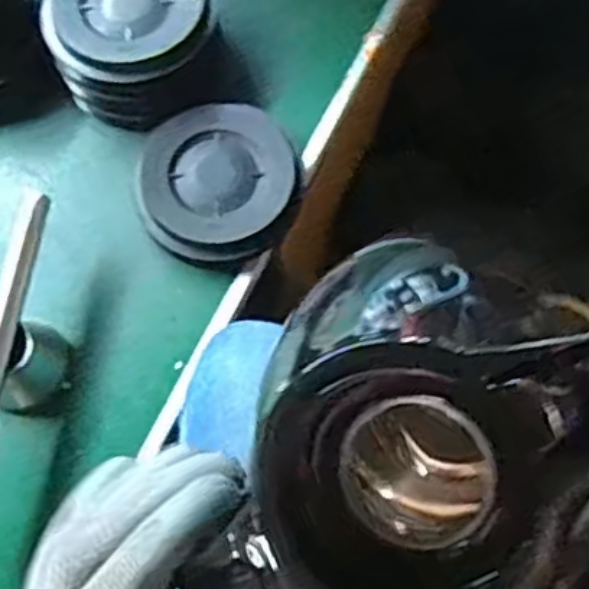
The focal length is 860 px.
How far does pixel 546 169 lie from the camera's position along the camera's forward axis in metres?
0.926

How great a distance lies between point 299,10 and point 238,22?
0.173ft

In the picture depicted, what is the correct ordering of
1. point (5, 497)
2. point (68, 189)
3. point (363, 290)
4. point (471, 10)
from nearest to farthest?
1. point (363, 290)
2. point (5, 497)
3. point (68, 189)
4. point (471, 10)

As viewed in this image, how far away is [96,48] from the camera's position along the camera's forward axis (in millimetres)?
594

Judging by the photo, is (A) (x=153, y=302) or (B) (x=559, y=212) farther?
(B) (x=559, y=212)

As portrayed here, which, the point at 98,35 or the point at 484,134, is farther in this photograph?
the point at 484,134

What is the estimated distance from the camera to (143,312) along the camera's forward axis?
0.610m

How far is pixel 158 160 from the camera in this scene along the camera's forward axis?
610 millimetres

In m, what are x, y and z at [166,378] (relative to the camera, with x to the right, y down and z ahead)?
(-0.089, 0.058, 0.598)

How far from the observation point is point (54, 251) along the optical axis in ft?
2.021

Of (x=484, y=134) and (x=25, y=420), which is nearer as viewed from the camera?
(x=25, y=420)

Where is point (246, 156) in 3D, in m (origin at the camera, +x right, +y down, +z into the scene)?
(-0.035, -0.099, 0.611)

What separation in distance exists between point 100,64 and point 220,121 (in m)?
0.093

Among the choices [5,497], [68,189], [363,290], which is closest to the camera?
[363,290]

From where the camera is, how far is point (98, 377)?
1.959 ft

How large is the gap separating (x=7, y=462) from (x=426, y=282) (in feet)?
1.194

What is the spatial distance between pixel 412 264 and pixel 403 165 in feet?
2.020

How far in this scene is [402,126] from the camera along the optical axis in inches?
36.34

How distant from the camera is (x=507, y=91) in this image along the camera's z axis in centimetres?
91.7

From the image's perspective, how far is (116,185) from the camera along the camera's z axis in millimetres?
633

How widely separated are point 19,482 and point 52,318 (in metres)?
0.111

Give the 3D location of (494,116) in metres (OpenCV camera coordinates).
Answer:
(0.216, -0.193, 0.925)

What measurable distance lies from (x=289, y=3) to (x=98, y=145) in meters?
0.205
